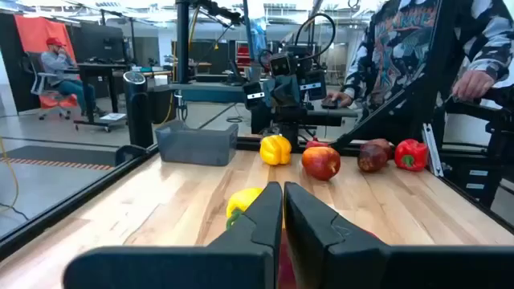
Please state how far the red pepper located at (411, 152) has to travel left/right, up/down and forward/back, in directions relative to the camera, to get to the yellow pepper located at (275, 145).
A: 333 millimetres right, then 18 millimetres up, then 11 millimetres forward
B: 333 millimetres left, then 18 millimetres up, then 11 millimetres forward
B
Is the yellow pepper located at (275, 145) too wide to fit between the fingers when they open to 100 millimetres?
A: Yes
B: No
B
